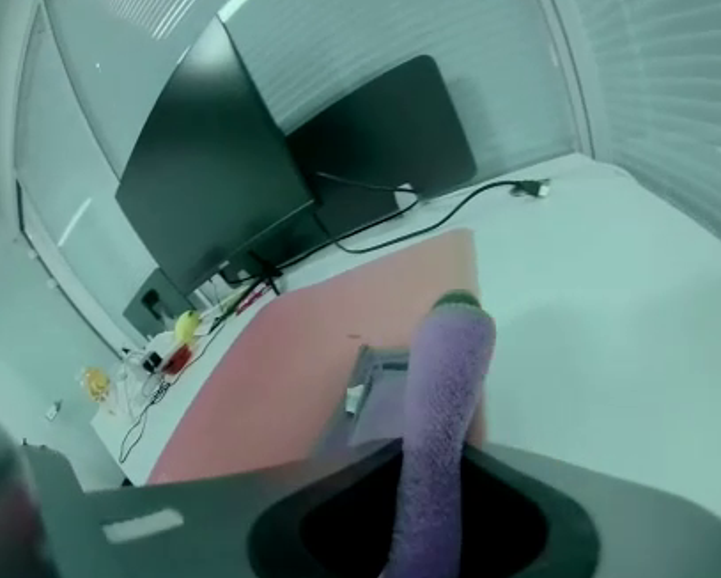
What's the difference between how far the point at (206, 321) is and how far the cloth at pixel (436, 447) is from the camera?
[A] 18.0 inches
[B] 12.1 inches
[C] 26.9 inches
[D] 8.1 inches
C
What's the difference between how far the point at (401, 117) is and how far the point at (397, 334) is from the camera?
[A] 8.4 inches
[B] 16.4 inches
A
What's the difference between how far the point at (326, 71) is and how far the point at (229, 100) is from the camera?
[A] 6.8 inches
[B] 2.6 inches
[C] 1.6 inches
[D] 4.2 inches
D
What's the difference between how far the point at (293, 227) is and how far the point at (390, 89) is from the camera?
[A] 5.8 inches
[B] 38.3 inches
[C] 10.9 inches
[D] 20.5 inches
C
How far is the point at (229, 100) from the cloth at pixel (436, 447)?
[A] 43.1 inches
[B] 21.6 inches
B
